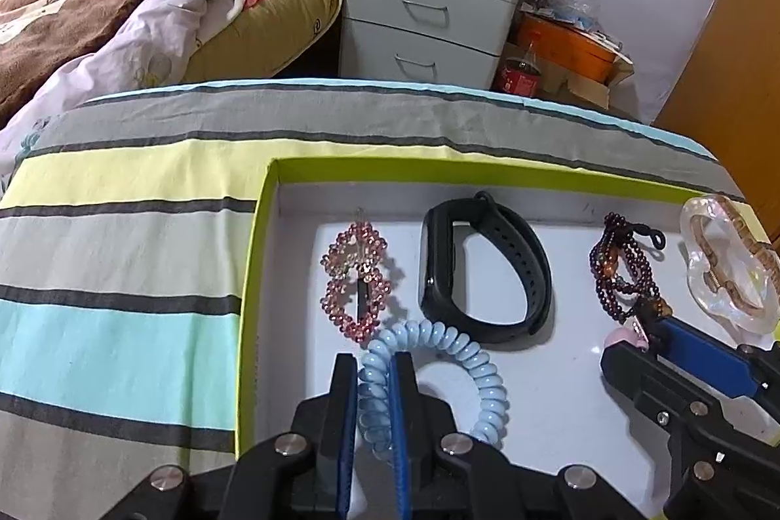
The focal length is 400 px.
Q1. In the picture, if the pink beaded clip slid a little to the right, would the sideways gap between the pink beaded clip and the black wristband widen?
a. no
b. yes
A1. a

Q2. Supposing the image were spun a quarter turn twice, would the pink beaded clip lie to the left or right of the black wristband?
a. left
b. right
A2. b

